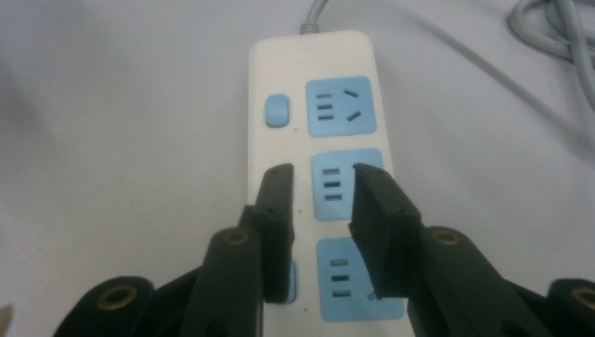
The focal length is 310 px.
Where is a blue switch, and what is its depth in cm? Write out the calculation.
Position in the image: (278, 101)
Edges: (265, 110), (288, 110)
Apparent size = 288 - 265 = 23 px
Actual size ≈ 1.2 cm
Depth = focal length * actual size / apparent size = 310 * 1.2 / 23 = 16.2 cm
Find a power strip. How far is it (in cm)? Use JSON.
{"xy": [316, 113], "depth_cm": 15.8}
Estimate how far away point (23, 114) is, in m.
0.206
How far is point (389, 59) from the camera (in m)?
0.201
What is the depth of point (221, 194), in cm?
17.8
